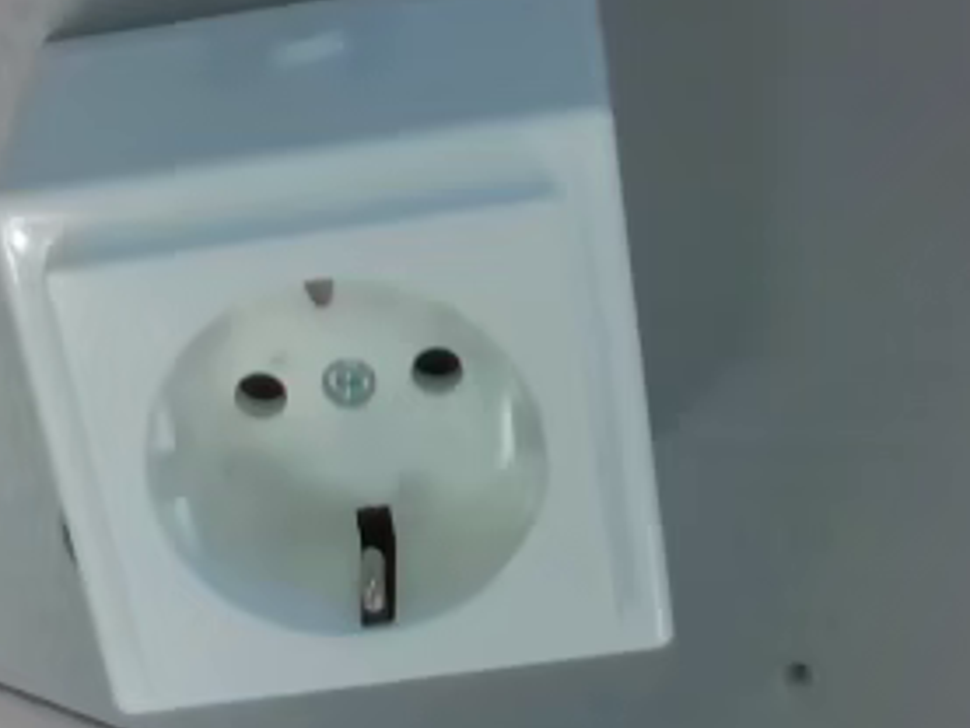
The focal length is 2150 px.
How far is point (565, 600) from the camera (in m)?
0.220
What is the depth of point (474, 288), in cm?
20.3
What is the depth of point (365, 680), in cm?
22.8
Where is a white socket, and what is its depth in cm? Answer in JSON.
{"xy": [309, 243], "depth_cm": 20.1}
